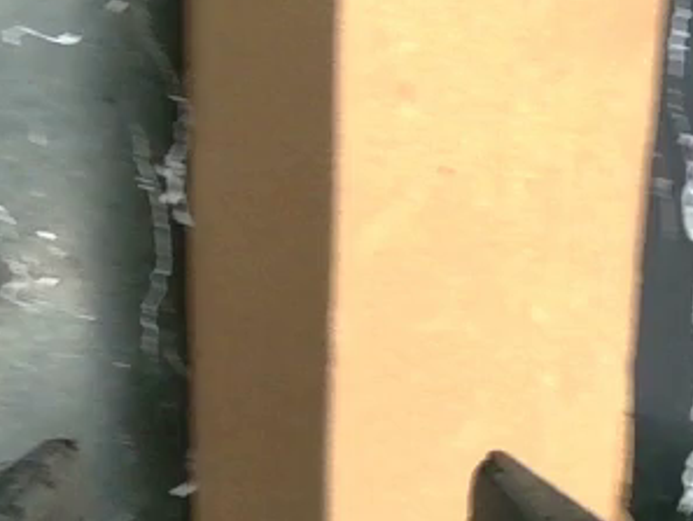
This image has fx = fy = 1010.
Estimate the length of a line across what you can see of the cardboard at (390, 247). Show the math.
True span ≈ 10.1 cm
Opposite edges: (192, 247), (640, 247)
Apparent span = 640 - 192 = 448 px
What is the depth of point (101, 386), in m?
0.213
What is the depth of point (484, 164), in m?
0.193
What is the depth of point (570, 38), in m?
0.200
